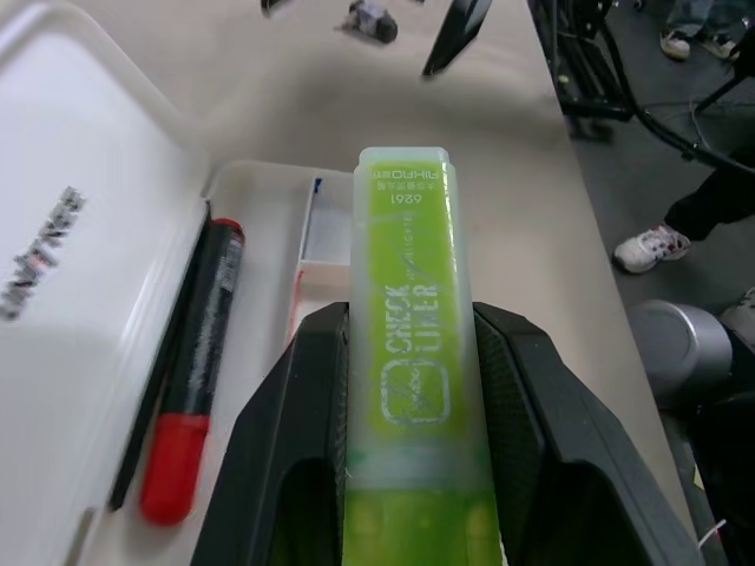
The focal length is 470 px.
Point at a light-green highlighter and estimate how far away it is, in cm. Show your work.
Position in the image: (413, 354)
Opposite edges: (350, 356), (477, 356)
Span in the image = 477 - 350 = 127 px
True span ~ 2.3 cm
Distance = focal length * true span / span in the image = 470 * 2.3 / 127 = 8.5 cm
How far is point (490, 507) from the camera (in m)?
0.07
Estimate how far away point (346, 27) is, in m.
0.34
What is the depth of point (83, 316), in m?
0.15
